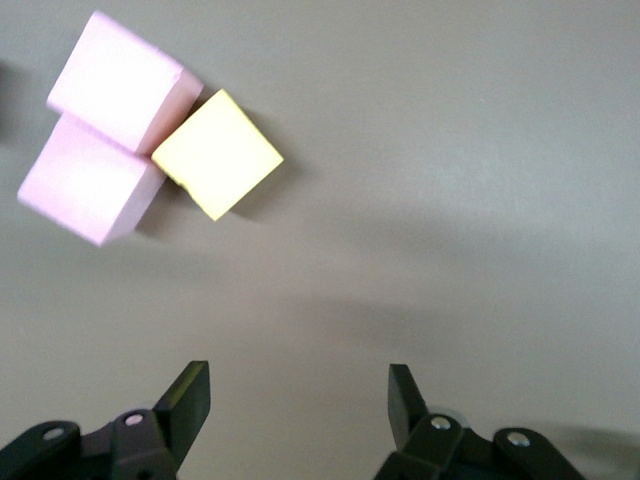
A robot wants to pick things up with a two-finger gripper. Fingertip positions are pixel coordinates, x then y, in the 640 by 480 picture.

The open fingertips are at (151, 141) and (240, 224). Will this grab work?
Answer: No

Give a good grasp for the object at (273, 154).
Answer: [[182, 196], [268, 118]]

